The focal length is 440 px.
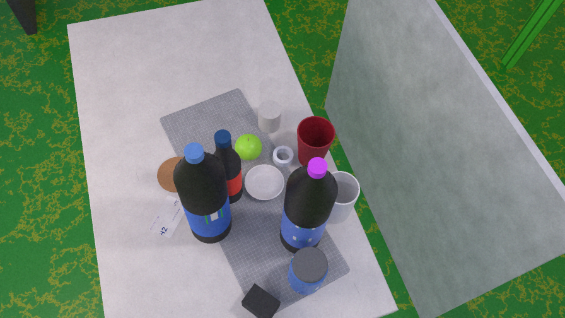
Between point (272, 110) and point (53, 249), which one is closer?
point (272, 110)

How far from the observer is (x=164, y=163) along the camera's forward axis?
1.01 m

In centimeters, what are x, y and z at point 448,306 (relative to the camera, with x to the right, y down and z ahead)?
(51.2, 45.4, 135.3)

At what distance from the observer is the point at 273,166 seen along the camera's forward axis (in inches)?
39.46

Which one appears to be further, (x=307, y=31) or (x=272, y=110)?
(x=307, y=31)

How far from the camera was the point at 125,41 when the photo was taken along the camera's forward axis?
119.0cm

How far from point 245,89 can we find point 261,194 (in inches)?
11.96

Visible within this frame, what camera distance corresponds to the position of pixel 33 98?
1960 mm

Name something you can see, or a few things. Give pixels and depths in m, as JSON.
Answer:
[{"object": "bottle", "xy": [203, 194], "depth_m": 0.720}, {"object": "cylinder", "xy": [269, 116], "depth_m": 1.017}, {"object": "jar", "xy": [307, 270], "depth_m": 0.803}]

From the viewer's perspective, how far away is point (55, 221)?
66.45 inches

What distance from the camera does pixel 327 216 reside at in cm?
77.2

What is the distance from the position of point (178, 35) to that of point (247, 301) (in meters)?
0.75

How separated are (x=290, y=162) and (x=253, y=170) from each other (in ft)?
0.29

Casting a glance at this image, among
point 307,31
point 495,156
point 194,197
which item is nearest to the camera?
point 194,197

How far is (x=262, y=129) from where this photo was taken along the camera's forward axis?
1.06 metres

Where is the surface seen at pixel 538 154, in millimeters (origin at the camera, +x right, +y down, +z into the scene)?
(504, -8, 866)

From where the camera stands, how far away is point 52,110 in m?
1.94

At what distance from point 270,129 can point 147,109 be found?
1.025 ft
